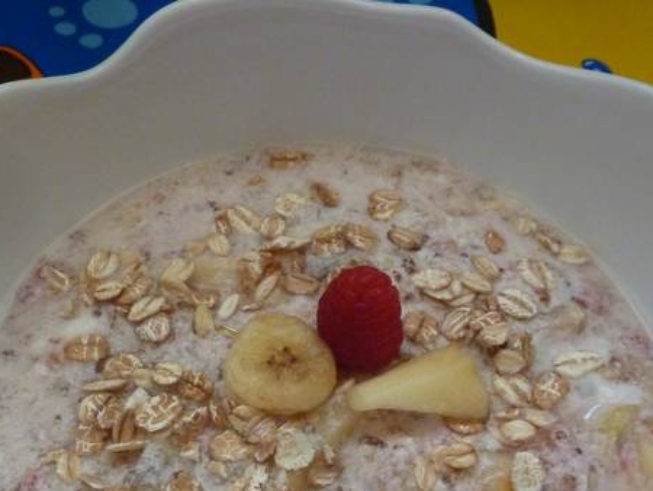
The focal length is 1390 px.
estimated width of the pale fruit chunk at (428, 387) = 12 millimetres
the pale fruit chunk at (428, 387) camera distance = 288 millimetres
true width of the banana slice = 23 millimetres
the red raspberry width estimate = 17 millimetres
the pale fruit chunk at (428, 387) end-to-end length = 28 millimetres
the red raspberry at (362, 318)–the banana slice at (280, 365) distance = 20 millimetres
